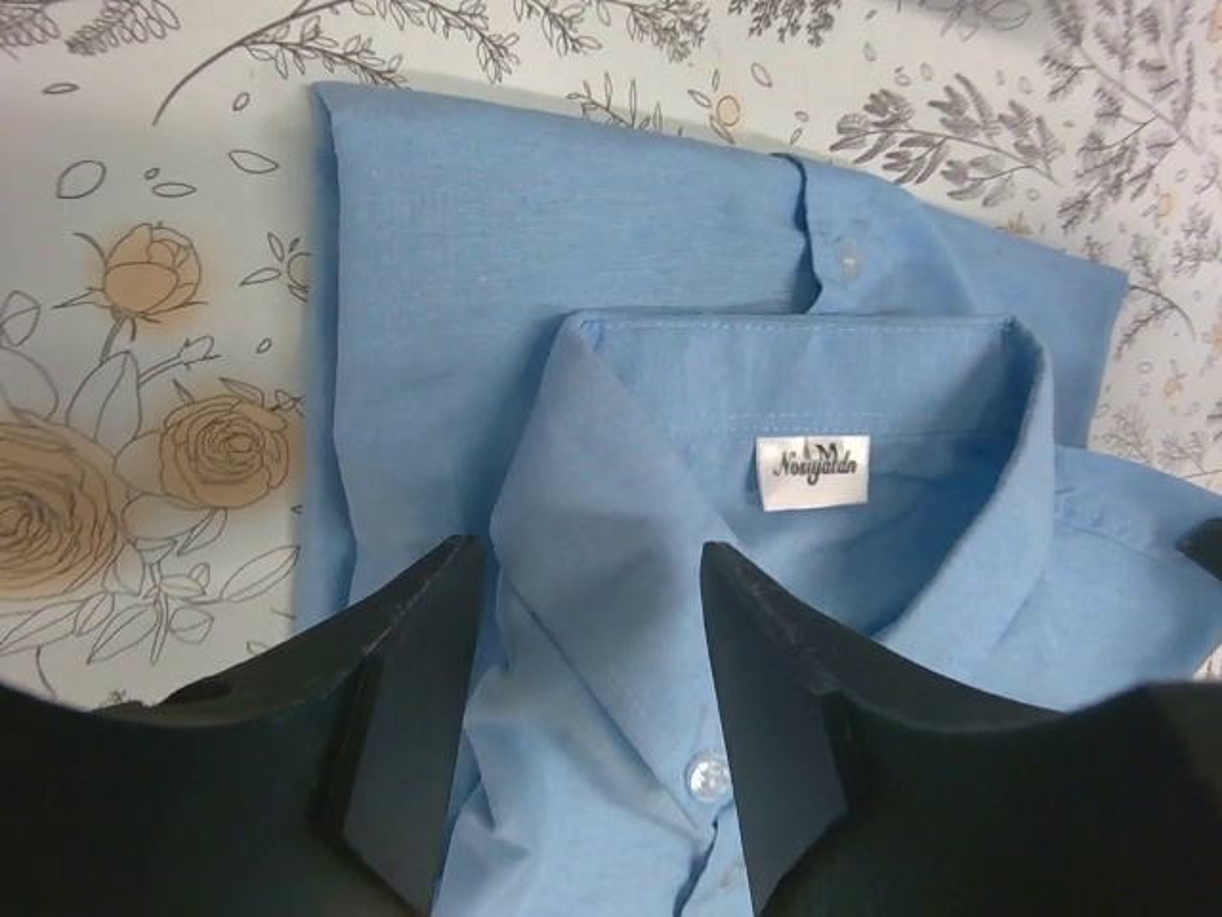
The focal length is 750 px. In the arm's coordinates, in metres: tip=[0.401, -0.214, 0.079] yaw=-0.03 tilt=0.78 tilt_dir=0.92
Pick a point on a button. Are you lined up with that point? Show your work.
Button: at (711, 768)
Going straight down, the gripper lands at: (559, 535)
Error right in the picture ≈ 0.029 m
Error up in the picture ≈ -0.055 m
Picture right, in the arm's axes = (cos(yaw), sin(yaw)) = (cos(-0.03), sin(-0.03)) = (1.000, -0.030)
Picture up, in the arm's axes = (-sin(yaw), cos(yaw)) = (0.030, 1.000)
Move = error right · picture right + error up · picture up = 0.029 · (1.000, -0.030) + (-0.055) · (0.030, 1.000) = (0.027, -0.056) m
Goal = tip + move = (0.401, -0.214) + (0.027, -0.056) = (0.428, -0.270) m
Length of the move = √(0.027² + (-0.056)²) = 0.062 m
Lined up (within 0.02 m)? 0.062 ≥ 0.02, so no
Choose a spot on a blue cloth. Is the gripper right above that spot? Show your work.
Blue cloth: at (1012, 558)
Going straight down, the gripper lands at: (559, 535)
Error right in the picture ≈ 0.124 m
Error up in the picture ≈ -0.019 m
Picture right, in the arm's axes = (cos(yaw), sin(yaw)) = (cos(-0.03), sin(-0.03)) = (1.000, -0.030)
Picture up, in the arm's axes = (-sin(yaw), cos(yaw)) = (0.030, 1.000)
Move = error right · picture right + error up · picture up = 0.124 · (1.000, -0.030) + (-0.019) · (0.030, 1.000) = (0.123, -0.023) m
Goal = tip + move = (0.401, -0.214) + (0.123, -0.023) = (0.524, -0.237) m
Length of the move = √(0.123² + (-0.023)²) = 0.125 m
Lined up (within 0.02 m)? 0.125 ≥ 0.02, so no
